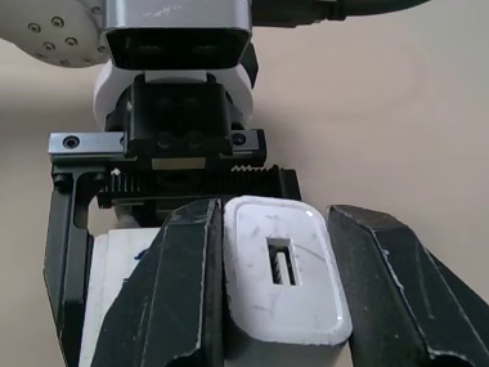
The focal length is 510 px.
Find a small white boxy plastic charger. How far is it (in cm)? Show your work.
Location: (287, 300)
Edge pixels: (236, 330), (350, 330)
Size in pixels = 350 - 236 = 114 px
Physical size ≈ 1.9 cm
Distance = focal length · physical size / size in pixels = 510 · 1.9 / 114 = 8.5 cm
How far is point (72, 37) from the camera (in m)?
0.236
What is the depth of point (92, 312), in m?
0.139
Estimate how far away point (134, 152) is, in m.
0.172
